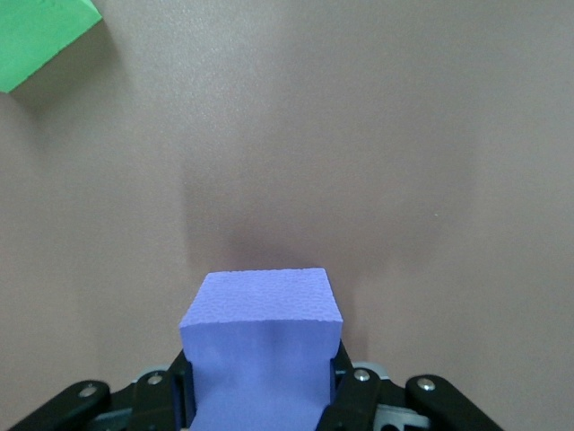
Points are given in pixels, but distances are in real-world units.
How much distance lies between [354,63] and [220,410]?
158 millimetres

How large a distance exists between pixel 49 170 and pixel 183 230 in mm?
72

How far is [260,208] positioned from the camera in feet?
0.576

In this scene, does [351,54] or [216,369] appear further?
[351,54]

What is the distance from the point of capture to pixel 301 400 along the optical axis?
0.123m

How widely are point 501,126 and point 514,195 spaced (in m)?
0.036

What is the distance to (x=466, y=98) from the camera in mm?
168

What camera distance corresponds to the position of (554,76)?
0.548 ft

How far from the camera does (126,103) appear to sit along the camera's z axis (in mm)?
166

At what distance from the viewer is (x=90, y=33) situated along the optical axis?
16.1 cm

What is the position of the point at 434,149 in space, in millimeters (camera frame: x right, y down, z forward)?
(72, -34, 172)

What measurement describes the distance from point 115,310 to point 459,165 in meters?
0.192

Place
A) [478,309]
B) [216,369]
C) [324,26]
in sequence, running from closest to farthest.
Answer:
[216,369] → [324,26] → [478,309]

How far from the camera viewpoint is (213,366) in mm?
120

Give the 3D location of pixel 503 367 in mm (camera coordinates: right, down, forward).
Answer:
(119, 84, 191)

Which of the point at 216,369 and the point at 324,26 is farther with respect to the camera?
the point at 324,26

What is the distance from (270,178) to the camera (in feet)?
0.568

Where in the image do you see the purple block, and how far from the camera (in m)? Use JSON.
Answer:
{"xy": [260, 341], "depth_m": 0.119}
